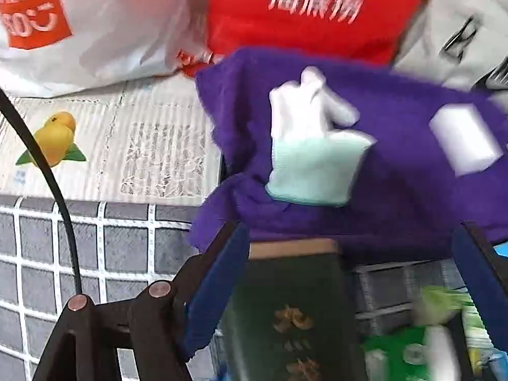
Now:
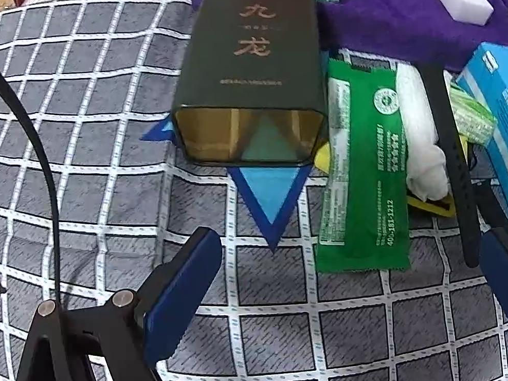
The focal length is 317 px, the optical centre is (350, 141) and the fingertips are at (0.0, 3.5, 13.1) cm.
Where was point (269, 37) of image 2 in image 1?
[314, 356]
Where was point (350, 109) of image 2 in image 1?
[386, 377]
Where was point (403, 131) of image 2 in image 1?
[429, 374]
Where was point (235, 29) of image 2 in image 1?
[278, 351]
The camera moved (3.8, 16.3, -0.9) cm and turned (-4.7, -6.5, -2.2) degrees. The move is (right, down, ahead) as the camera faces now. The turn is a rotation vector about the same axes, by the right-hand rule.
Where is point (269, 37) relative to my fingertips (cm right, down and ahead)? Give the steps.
Match in image 1: (314, 356)
Lens distortion: too large to triangulate
Estimated depth ≈ 16.5 cm
Right of the camera ≈ -4.5 cm
Down from the camera ≈ -5.8 cm
From the fingertips = (right, down, depth) − fingertips = (-4.5, -5.8, 16.5) − (0.0, 3.5, 13.1) = (-4.5, -9.3, 3.4) cm
Would closing now pinch that exact spot? no
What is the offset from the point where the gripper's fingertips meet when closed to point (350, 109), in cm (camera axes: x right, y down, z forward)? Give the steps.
Match in image 1: (386, 377)
Lens distortion: too large to triangulate
Estimated depth ≈ 18.8 cm
Right of the camera = (x − centre x) × depth / focal length = (350 − 350) × 18.8 / 317 = 0.0 cm
Down from the camera = (y − centre y) × depth / focal length = (109 − 141) × 18.8 / 317 = -1.9 cm
From the fingertips = (right, down, depth) − fingertips = (0.0, -1.9, 18.8) − (0.0, 3.5, 13.1) = (0.0, -5.4, 5.7) cm
Would closing now pinch that exact spot? no
